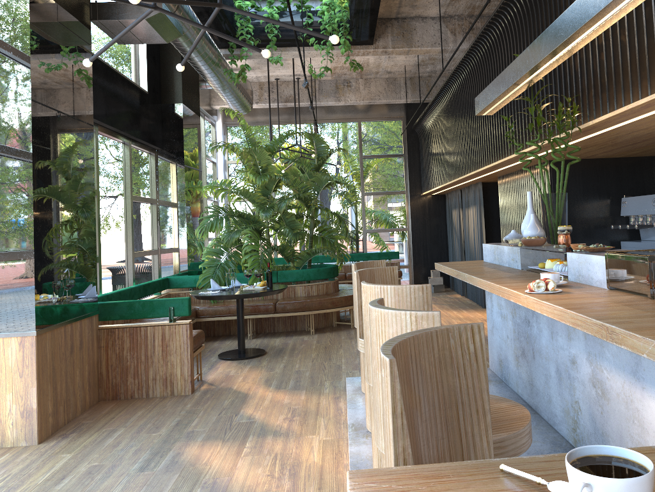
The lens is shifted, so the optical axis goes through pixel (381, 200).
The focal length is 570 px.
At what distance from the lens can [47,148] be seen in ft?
13.9

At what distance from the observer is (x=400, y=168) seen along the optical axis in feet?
41.1

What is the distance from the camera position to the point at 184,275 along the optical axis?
795 centimetres

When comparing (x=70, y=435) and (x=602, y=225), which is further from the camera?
(x=602, y=225)

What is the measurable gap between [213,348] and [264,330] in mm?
987

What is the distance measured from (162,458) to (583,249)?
286 cm

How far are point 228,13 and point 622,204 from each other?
17.0ft

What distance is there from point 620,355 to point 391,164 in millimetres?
10148

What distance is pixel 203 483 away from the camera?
319 centimetres

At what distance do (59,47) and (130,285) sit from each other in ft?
10.9

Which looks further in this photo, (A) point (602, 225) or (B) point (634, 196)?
(A) point (602, 225)

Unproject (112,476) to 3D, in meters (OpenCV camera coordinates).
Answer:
(-1.58, 1.62, 3.34)

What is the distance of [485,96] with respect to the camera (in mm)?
4595

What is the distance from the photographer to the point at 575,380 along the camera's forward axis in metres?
3.03

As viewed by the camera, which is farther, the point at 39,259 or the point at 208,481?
the point at 39,259

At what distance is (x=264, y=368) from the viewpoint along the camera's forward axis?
5837 mm

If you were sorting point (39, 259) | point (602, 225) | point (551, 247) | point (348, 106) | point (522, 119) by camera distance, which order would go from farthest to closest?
point (348, 106)
point (602, 225)
point (522, 119)
point (39, 259)
point (551, 247)

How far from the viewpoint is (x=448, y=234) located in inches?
473

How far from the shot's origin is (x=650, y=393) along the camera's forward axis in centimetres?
229

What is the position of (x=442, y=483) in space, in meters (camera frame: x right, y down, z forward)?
(0.08, 0.37, 0.74)

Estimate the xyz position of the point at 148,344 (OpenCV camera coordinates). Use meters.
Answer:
(-2.04, 1.26, 4.98)

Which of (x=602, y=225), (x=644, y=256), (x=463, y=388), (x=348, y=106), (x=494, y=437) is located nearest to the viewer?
(x=463, y=388)

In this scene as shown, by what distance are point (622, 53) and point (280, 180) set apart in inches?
231
